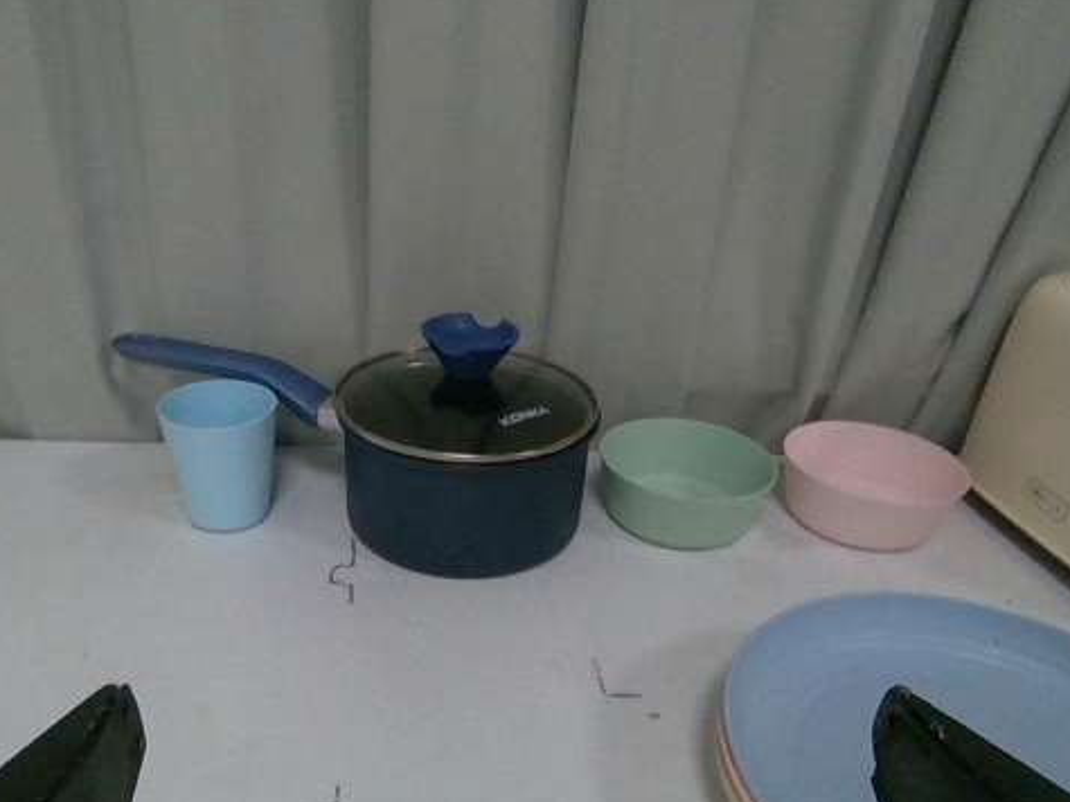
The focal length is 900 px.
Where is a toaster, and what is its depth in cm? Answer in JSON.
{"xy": [1046, 447], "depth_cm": 59.8}
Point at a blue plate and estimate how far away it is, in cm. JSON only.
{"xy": [1035, 688], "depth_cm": 46.8}
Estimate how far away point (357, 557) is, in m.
0.599
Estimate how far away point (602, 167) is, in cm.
57.7
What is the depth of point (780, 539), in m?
0.624
